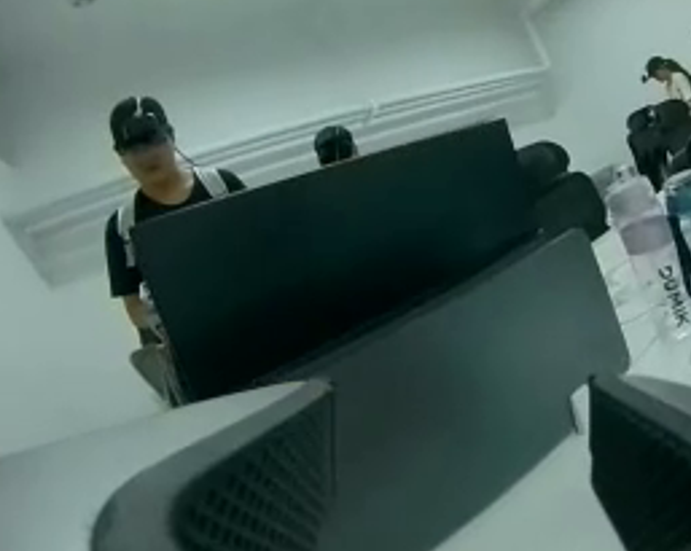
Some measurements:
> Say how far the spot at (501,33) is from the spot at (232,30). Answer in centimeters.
289.3cm
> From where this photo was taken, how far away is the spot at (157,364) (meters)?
2.070m
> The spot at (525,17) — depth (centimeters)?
371.7cm
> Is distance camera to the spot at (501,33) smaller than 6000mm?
yes
